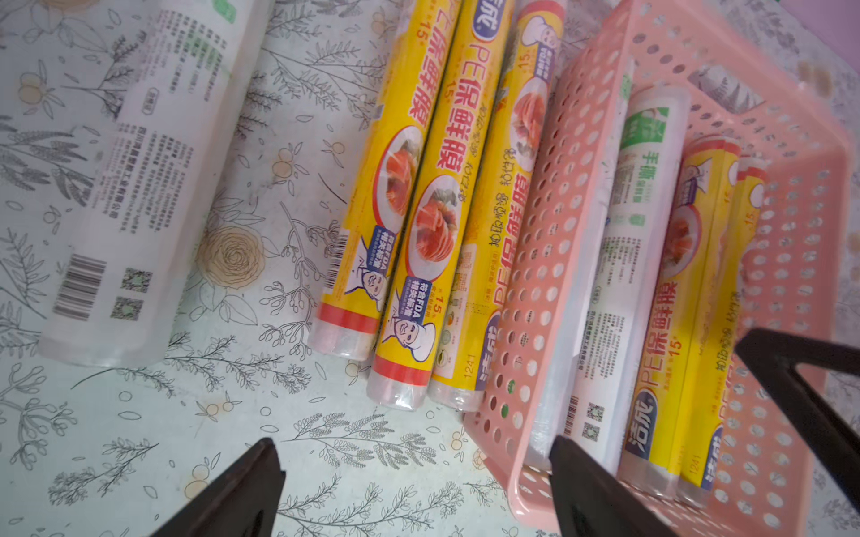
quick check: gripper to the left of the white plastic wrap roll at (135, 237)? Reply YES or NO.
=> NO
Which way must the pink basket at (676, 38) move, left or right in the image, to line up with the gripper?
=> left
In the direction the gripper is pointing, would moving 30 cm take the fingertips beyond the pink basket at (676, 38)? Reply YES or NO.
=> YES
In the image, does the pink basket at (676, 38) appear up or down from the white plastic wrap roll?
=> up
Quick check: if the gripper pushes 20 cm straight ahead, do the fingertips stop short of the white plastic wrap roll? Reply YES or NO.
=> NO
